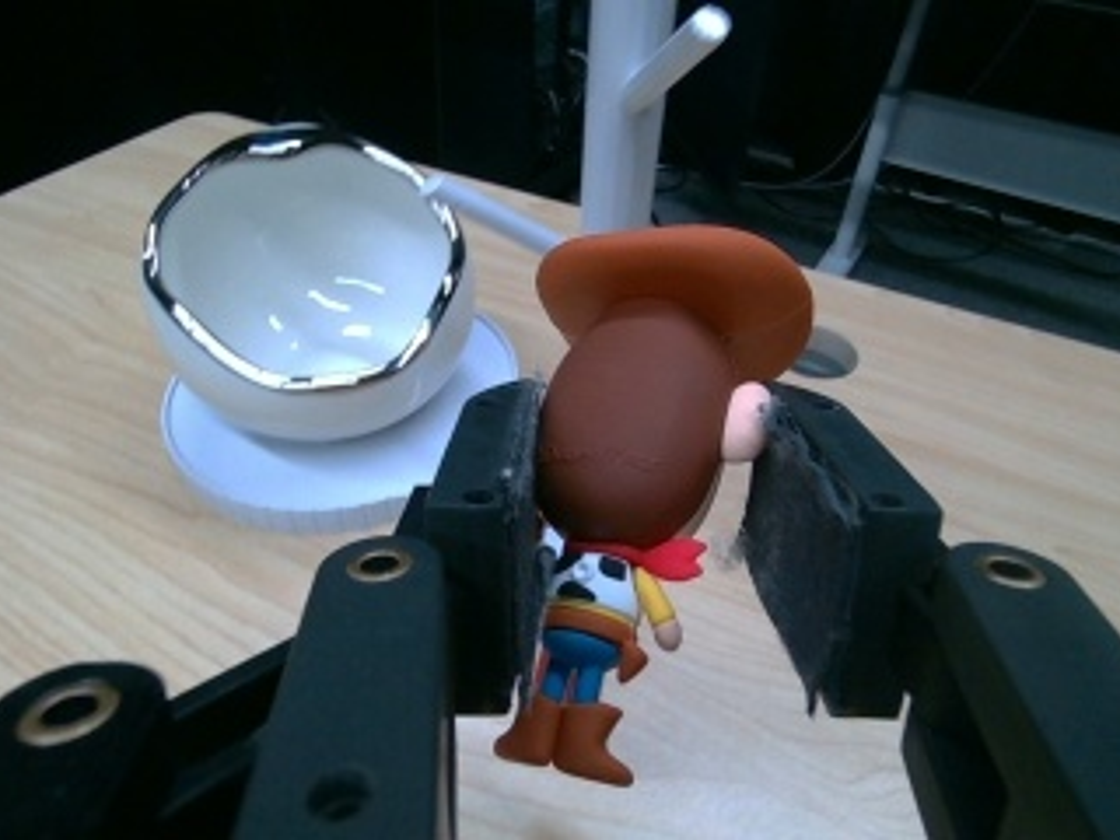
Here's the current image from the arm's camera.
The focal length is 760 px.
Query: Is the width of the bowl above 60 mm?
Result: yes
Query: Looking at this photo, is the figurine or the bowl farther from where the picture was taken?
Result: the bowl
